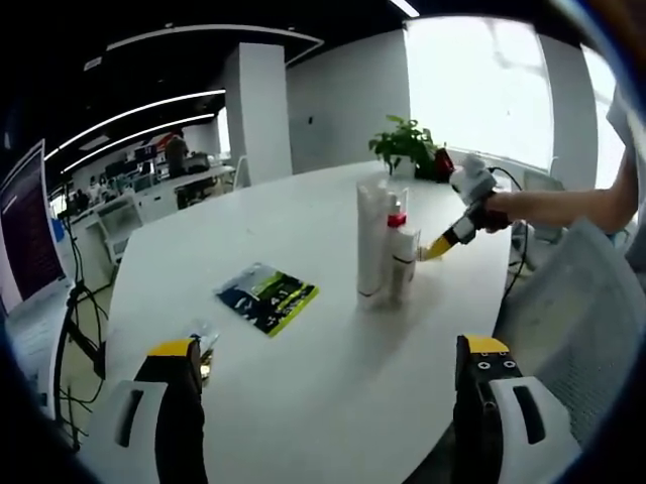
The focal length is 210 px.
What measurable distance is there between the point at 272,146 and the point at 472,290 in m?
3.051

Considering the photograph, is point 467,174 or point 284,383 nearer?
point 284,383

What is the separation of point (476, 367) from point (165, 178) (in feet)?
15.233

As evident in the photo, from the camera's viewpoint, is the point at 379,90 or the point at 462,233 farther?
the point at 379,90

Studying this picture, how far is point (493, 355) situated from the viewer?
6.8 cm

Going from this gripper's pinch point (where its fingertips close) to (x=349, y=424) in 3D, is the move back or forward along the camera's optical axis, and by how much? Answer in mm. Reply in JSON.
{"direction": "forward", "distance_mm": 33}

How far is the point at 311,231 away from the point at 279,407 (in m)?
0.427

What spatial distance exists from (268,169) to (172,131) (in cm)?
413.3

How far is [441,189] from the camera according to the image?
899 millimetres

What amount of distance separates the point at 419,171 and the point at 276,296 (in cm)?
108.7

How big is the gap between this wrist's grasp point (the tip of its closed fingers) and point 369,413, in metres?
0.142

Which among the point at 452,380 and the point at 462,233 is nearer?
the point at 452,380

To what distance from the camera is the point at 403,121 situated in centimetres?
102.5

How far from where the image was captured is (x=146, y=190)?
6.533 ft

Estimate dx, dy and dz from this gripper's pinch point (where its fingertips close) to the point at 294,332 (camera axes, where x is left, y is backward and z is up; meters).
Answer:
(0.043, -0.150, -0.073)

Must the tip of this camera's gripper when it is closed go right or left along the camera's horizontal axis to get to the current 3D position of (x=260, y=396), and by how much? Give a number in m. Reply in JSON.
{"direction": "left", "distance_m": 0.072}

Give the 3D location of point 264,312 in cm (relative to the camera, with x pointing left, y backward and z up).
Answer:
(9.6, -30.8, -10.8)

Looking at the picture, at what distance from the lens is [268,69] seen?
2222 millimetres

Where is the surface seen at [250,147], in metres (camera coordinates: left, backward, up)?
(1.032, -2.559, 1.277)

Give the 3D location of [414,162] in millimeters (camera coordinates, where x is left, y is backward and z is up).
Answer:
(-465, -1021, 425)

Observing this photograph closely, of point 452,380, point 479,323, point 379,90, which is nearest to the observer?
point 452,380

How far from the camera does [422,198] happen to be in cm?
76.7

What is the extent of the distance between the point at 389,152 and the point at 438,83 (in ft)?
5.845

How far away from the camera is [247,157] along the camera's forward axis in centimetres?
258.1

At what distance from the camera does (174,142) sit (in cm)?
287.6

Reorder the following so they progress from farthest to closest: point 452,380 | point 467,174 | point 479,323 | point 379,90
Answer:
point 379,90 → point 467,174 → point 479,323 → point 452,380

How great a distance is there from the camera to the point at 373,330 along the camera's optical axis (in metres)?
0.269
